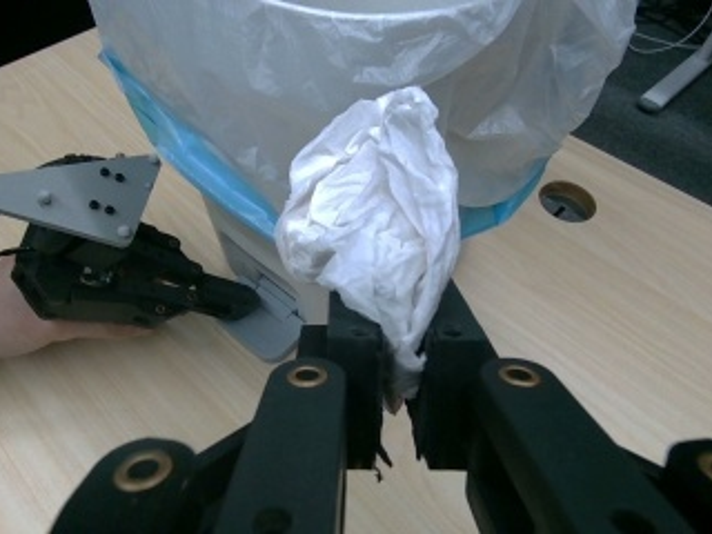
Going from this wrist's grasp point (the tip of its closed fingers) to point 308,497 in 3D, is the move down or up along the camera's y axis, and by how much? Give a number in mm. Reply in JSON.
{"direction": "down", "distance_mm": 17}

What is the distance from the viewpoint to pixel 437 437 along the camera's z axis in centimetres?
8.1

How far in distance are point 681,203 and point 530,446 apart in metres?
0.47

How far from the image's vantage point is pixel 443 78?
5.99 inches

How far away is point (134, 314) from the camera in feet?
0.92

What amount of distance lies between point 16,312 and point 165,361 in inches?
3.73

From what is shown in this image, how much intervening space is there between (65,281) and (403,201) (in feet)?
0.76

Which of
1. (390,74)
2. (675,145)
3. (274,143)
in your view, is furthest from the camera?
(675,145)

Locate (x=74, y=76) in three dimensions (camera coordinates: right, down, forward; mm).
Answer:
(-304, -205, 511)

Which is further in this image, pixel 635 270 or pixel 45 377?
pixel 635 270

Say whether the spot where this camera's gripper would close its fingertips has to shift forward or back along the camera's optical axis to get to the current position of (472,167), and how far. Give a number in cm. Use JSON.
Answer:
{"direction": "forward", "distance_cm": 9.1}

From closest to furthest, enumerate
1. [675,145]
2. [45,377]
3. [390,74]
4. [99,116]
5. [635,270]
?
1. [390,74]
2. [45,377]
3. [635,270]
4. [99,116]
5. [675,145]

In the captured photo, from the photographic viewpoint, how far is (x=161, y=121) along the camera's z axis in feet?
0.73

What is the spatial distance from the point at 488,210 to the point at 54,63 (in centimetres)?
52.5

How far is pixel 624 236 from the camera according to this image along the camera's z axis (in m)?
0.41

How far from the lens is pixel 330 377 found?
0.07 meters

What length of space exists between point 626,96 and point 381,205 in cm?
171.9

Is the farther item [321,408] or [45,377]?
[45,377]

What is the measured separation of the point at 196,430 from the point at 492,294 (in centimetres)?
23.1

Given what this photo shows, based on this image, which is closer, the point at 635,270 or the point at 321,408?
the point at 321,408

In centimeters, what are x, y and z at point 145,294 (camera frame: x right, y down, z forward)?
(-12.4, 1.6, 28.1)

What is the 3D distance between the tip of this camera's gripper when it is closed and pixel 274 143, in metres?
0.09

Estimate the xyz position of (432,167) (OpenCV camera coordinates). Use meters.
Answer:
(0.014, -0.018, 0.090)

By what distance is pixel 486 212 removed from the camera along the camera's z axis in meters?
0.25

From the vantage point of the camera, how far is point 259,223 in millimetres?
219

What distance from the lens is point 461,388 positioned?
0.259ft

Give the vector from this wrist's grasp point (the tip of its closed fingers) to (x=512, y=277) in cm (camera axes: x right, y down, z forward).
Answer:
(11.6, 0.1, 26.8)
